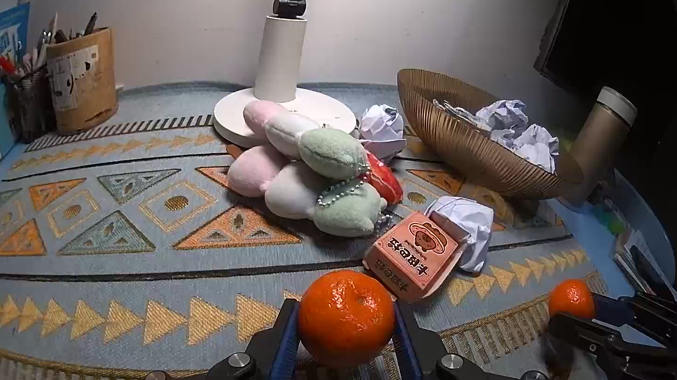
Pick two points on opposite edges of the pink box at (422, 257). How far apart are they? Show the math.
Actual size ≈ 4.7 cm
Opposite edges: (391, 228), (445, 278)
Apparent size = √((445 − 391)² + (278 − 228)²) = 74 px
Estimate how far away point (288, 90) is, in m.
0.296
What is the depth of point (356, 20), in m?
0.311
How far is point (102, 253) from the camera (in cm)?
13.9
